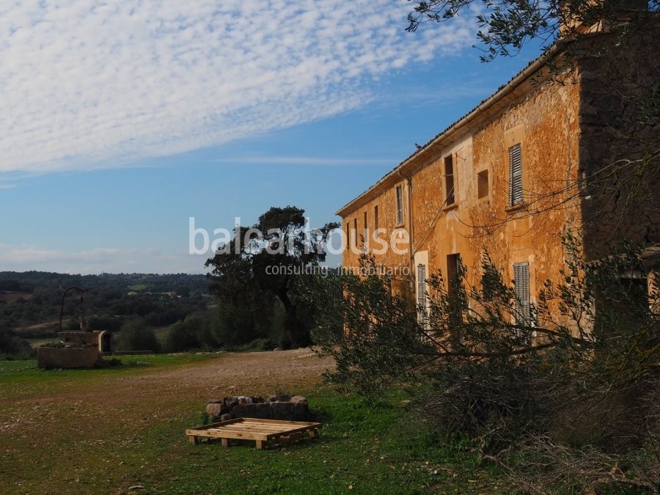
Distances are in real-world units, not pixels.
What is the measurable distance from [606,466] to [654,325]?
1.87m

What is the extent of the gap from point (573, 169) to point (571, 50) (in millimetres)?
4389

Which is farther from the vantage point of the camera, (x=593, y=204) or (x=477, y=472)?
(x=593, y=204)

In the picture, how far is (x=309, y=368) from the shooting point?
1892 cm

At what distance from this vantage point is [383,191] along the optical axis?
894 inches

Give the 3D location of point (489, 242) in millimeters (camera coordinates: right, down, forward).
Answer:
(3135, -100, 13779)

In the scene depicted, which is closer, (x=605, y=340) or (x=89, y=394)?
(x=605, y=340)

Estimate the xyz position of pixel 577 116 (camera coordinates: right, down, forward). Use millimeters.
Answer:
(3588, -1906, 10217)

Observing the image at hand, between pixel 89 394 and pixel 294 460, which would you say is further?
pixel 89 394

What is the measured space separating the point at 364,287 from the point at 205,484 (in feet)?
9.18

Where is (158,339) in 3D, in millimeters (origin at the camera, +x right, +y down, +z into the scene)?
(-10841, 5828, 43184)

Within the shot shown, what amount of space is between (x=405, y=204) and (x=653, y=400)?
537 inches

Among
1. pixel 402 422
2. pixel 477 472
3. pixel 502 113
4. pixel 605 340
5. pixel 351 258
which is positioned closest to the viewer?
pixel 605 340

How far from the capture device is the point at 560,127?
10.7 meters

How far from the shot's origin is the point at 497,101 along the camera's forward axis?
502 inches

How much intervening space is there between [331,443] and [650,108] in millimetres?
5954

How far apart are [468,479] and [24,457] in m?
5.99

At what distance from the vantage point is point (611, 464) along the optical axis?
6147 millimetres

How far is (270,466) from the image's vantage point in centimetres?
817

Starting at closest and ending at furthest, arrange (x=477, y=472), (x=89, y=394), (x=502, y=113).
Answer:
(x=477, y=472) → (x=502, y=113) → (x=89, y=394)

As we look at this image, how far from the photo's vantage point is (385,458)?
324 inches

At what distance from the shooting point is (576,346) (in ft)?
17.4

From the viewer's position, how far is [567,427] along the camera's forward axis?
23.3 feet
